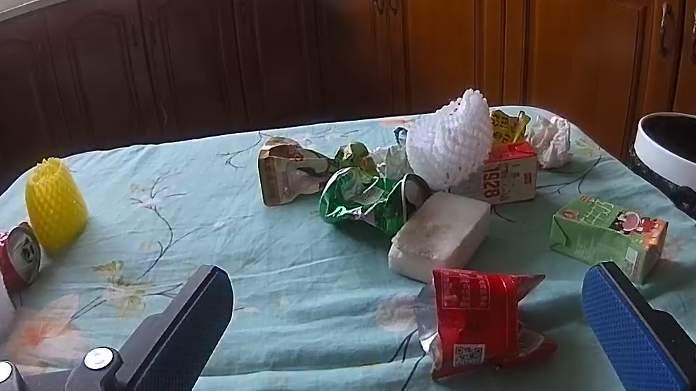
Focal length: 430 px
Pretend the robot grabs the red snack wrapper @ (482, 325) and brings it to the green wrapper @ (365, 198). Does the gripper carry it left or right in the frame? left
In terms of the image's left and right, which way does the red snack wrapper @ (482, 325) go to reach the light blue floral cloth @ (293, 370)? left
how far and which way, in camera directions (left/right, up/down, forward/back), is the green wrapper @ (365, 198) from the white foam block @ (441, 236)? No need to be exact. left by 68 mm; up by 25 mm; forward by 53 mm
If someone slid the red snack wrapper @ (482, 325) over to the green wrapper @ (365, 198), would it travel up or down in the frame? up
